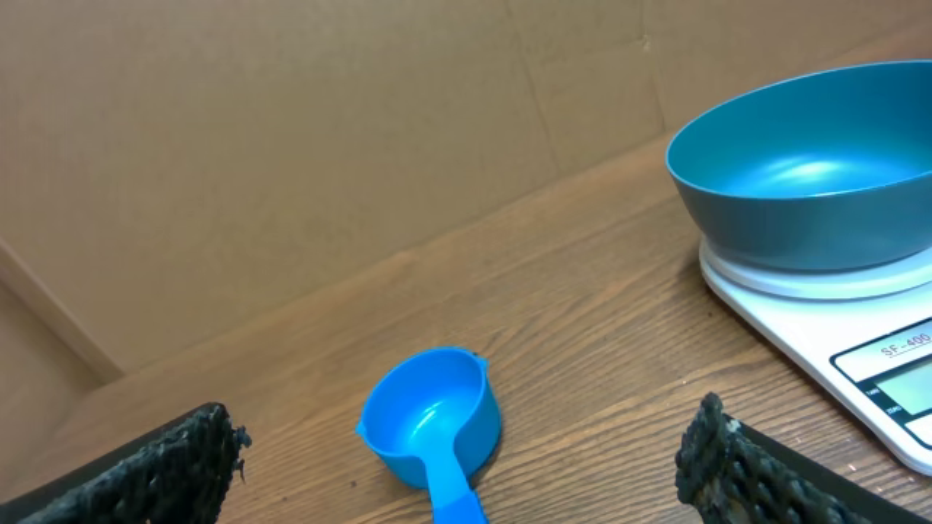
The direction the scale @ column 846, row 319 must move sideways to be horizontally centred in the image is left.
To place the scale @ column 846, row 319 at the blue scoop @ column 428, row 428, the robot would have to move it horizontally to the left in the image.
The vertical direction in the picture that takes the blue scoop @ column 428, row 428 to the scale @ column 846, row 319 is up.
